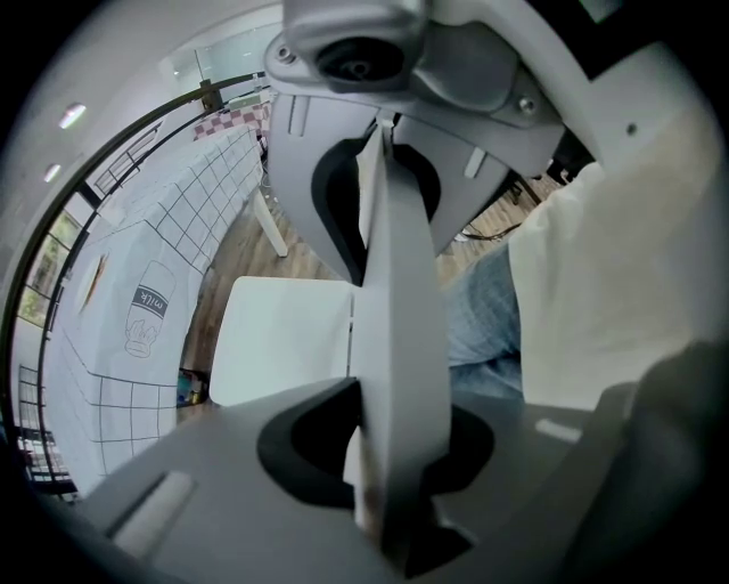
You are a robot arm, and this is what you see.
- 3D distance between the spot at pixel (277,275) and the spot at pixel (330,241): 102 cm
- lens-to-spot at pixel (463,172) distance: 5 cm
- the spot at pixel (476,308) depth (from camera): 23 cm
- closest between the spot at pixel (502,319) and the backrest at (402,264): the backrest at (402,264)
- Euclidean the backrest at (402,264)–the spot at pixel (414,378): 4 cm
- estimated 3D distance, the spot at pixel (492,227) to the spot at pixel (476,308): 154 cm
